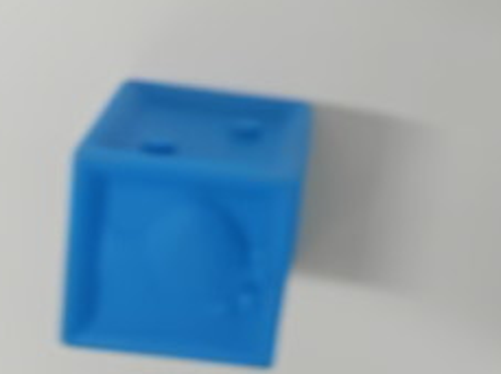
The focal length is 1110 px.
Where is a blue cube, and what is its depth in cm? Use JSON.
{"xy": [189, 173], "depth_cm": 26.7}
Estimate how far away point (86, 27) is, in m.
0.31
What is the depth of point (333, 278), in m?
0.33
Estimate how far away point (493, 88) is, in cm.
31.3
